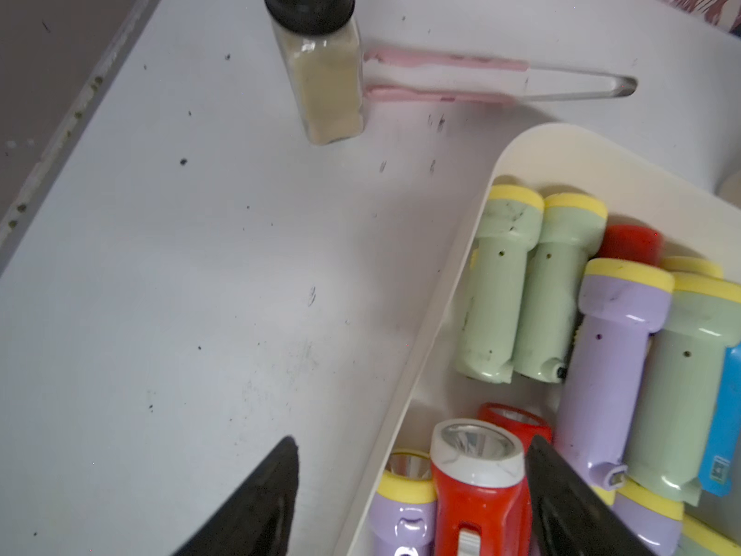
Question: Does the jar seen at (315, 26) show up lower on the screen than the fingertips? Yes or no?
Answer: No.

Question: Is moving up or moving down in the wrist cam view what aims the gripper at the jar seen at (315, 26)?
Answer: Up, in the image.

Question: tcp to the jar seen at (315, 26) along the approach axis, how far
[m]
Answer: Something like 0.123 m.

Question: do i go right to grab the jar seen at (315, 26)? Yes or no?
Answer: No.

